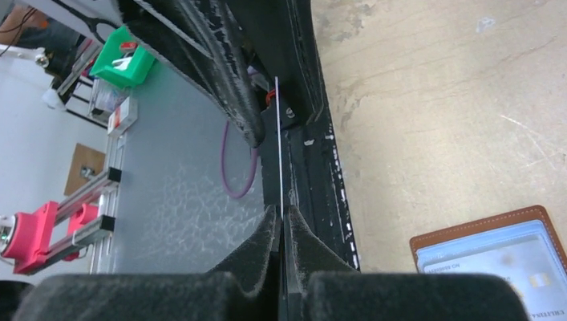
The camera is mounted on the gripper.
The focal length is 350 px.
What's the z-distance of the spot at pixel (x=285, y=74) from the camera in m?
The distance between the lens and the spot at pixel (x=285, y=74) is 0.141 m.
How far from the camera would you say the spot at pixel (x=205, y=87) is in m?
The spot at pixel (x=205, y=87) sits 0.141 m from the camera.
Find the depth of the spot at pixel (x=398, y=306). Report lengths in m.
The camera sees the spot at pixel (x=398, y=306) at a depth of 0.031 m.
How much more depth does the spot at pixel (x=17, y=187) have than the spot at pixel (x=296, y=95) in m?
The depth gap between the spot at pixel (x=296, y=95) and the farther spot at pixel (x=17, y=187) is 2.178 m.
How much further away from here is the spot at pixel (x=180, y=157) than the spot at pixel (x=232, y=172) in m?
The camera's distance to the spot at pixel (x=180, y=157) is greater than its distance to the spot at pixel (x=232, y=172) by 0.111 m.
